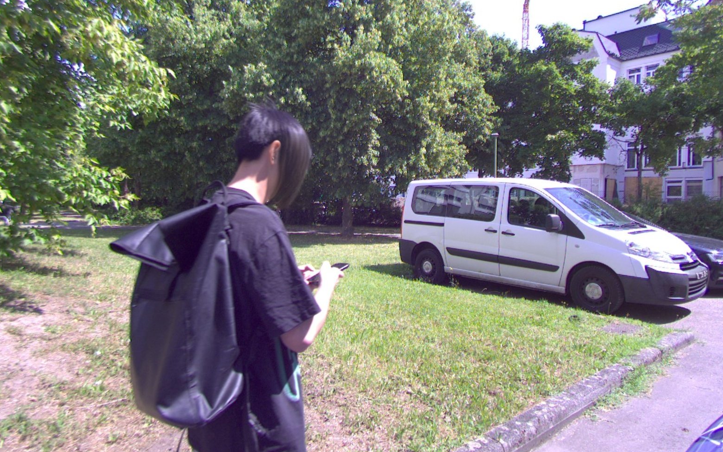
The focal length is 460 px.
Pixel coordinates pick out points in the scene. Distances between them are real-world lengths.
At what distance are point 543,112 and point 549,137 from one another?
4502 mm

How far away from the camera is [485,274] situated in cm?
782

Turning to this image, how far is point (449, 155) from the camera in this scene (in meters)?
15.7

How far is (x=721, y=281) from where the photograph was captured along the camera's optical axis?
25.3 ft

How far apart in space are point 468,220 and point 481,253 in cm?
62

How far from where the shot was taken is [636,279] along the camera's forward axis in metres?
6.09

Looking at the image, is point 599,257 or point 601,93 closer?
point 599,257

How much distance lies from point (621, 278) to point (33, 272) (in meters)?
6.95

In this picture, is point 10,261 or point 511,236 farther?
point 511,236

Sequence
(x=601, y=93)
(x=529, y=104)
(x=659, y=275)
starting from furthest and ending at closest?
(x=529, y=104) > (x=601, y=93) > (x=659, y=275)

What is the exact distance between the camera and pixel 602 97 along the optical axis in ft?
70.8

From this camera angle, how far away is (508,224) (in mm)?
7461

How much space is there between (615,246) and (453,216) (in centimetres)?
267

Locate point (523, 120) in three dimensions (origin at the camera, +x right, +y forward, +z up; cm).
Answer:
(810, 2329, 510)

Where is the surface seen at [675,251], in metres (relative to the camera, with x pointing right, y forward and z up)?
(4.06, 6.16, -0.31)

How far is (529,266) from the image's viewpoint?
7.20 meters

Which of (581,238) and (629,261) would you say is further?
(581,238)

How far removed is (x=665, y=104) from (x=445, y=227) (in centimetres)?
1764

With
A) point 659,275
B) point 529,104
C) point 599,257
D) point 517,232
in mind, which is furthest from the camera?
point 529,104

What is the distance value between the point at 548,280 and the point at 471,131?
16190 millimetres

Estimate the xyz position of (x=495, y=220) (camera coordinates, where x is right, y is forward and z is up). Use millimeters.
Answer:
(2196, 7641, 94)

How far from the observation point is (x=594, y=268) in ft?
21.3

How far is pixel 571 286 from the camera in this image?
22.1 feet
